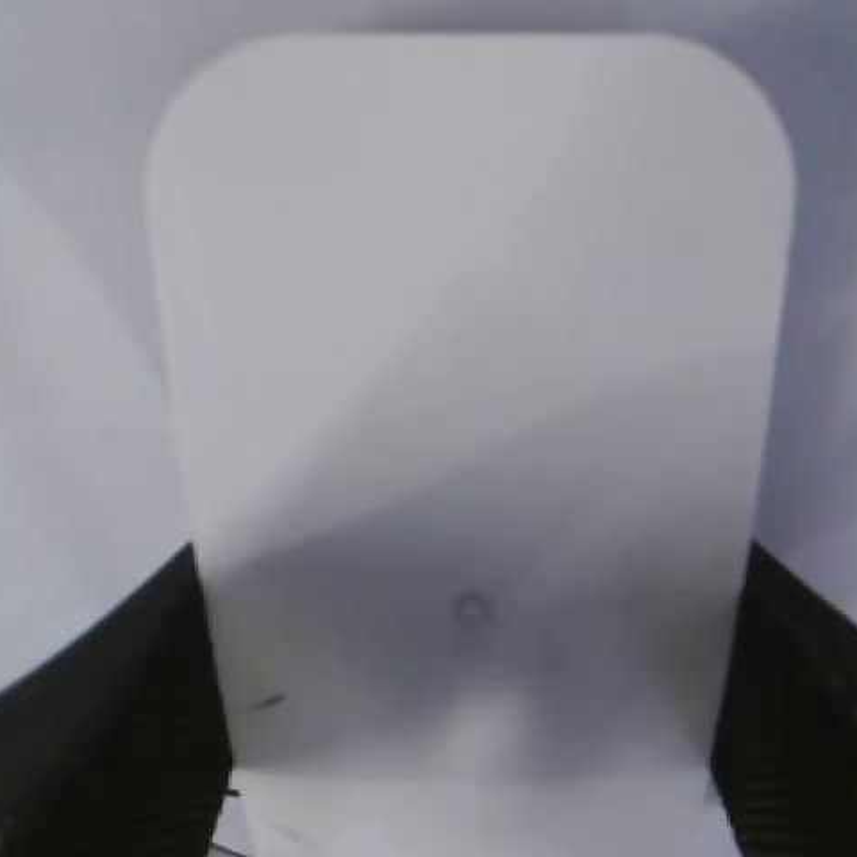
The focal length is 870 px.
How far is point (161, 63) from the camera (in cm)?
10.6
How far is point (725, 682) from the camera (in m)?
0.102
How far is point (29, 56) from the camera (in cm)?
10.7
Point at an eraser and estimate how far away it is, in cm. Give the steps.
Pixel: (470, 357)
Edges: (179, 445), (763, 445)
Size in the image = 763 - 179 = 584 px
True size ≈ 6.1 cm
Depth = focal length · true size / size in the image = 870 · 6.1 / 584 = 9.1 cm
